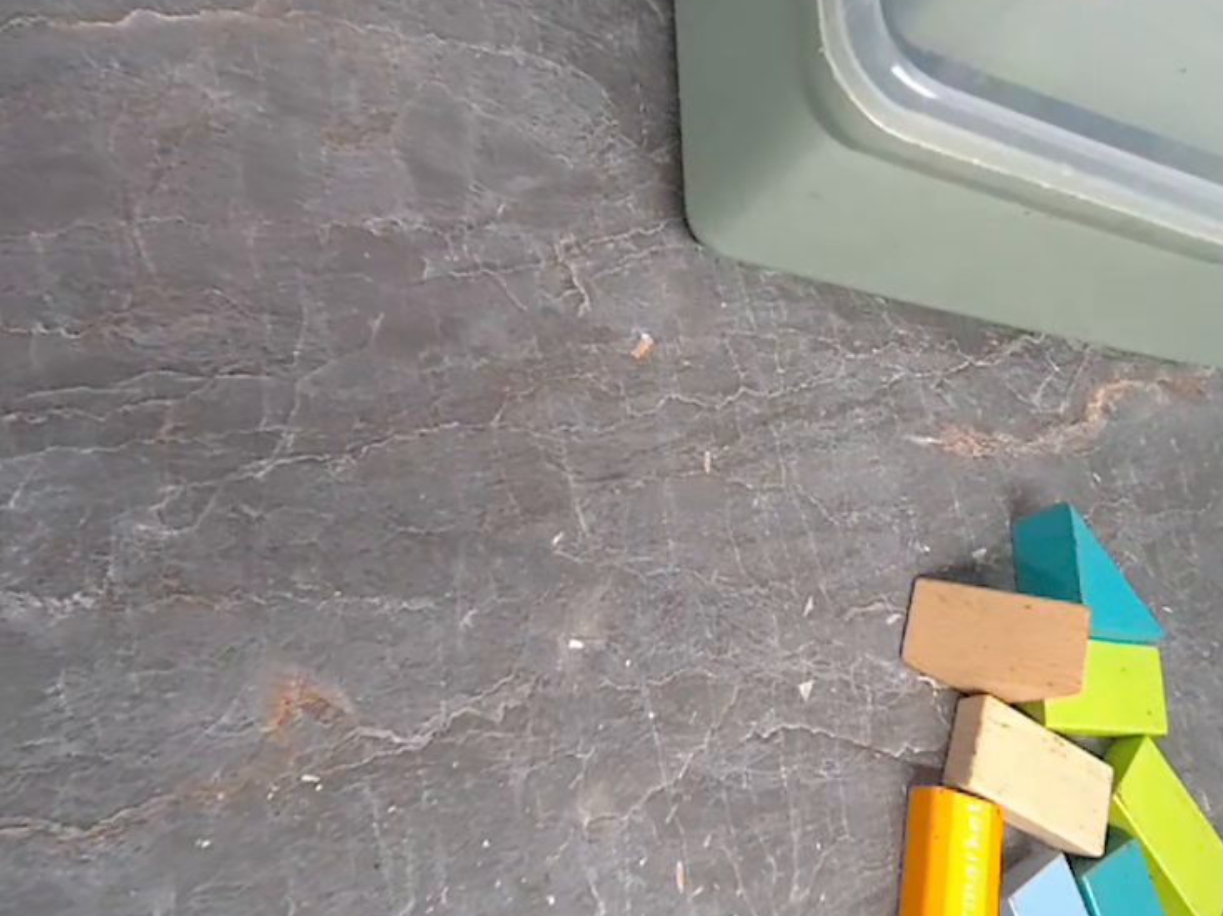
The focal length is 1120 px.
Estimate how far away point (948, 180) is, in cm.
30.3
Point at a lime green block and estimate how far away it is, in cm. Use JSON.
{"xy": [1113, 703], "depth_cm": 39.3}
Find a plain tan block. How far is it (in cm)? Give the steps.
Pixel: (992, 642)
Endpoints: (907, 630), (1086, 659)
Span in the image = √((1086 − 907)² + (659 − 630)²) = 181 px
Physical span ≈ 5.7 cm
Depth = focal length × physical span / span in the image = 1120 × 5.7 / 181 = 35.3 cm
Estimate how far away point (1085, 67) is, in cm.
28.8
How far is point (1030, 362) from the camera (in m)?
0.44
